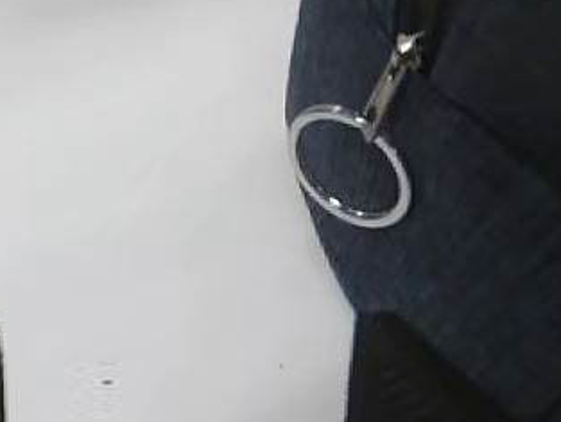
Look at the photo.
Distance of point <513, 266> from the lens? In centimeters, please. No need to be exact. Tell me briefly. 17 cm, roughly.
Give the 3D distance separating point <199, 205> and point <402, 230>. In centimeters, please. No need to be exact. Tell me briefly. Roughly 8 cm.
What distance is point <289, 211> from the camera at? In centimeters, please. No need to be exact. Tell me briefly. The camera is 26 cm from point <289, 211>.
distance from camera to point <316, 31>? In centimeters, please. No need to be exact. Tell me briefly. Approximately 20 cm.
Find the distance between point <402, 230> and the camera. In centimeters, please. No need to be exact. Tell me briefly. Approximately 20 cm.
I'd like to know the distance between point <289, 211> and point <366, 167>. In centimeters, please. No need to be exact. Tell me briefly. 7 cm
